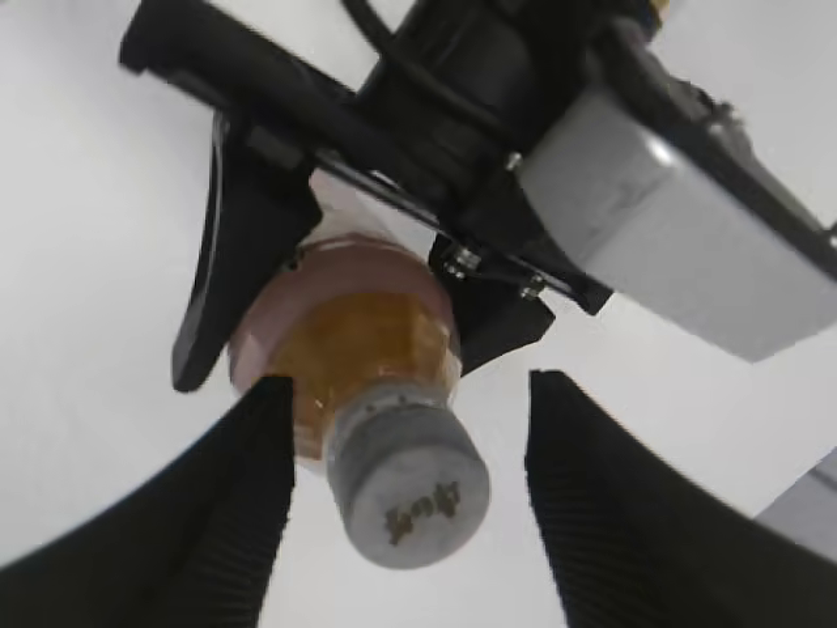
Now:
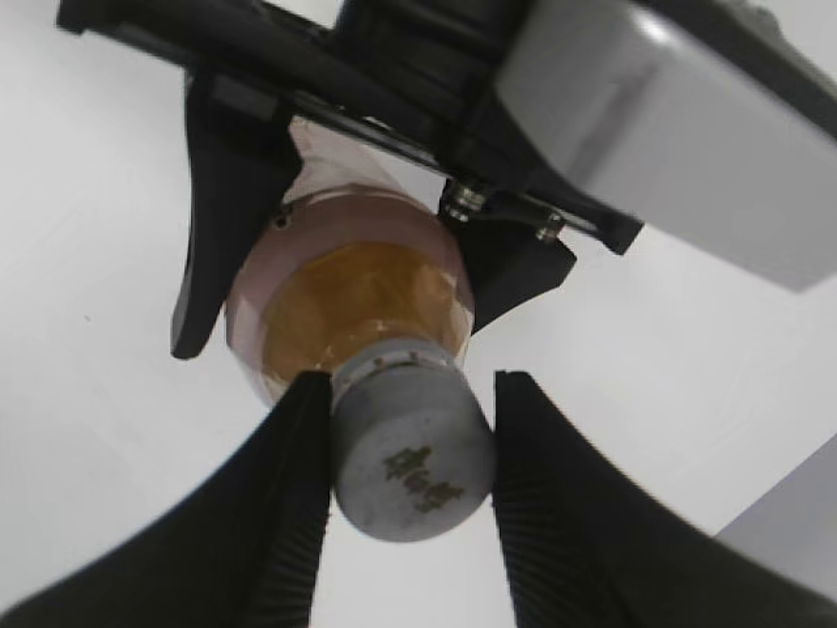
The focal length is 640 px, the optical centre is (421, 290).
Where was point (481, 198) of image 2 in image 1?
[478, 258]
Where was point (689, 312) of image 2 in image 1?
[638, 380]
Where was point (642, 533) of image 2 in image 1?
on the gripper
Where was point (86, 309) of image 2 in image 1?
[59, 324]
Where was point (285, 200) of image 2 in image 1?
[299, 245]
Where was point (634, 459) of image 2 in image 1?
hidden
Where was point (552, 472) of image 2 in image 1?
on the gripper
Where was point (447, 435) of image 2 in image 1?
[445, 471]
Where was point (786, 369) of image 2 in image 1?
[721, 442]
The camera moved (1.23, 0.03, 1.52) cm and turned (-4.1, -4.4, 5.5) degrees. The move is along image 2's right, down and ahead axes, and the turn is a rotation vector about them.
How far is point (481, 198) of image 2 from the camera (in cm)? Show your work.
In image 1: (478, 258)
Lens distortion: small
With the camera's turn undone = (478, 258) rotated by (4.1, 4.4, -5.5) degrees = (523, 204)
Shift in x = 523 - 481 = 42 px
Pixels from centre = 523 - 421 = 102 px
Depth = (focal length * move right - pixels from centre * move ahead) / shift = (640 * 1.23 - 102 * 1.52) / 42 = (787.2 - 155.04) / 42 = 632.16 / 42 = 15.1 cm
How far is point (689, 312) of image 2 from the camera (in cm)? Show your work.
In image 1: (638, 380)
Lens distortion: small
With the camera's turn undone = (638, 380) rotated by (4.1, 4.4, -5.5) degrees = (698, 312)
Shift in x = 698 - 689 = 9 px, too small to triangulate
Depth: about 36.0 cm
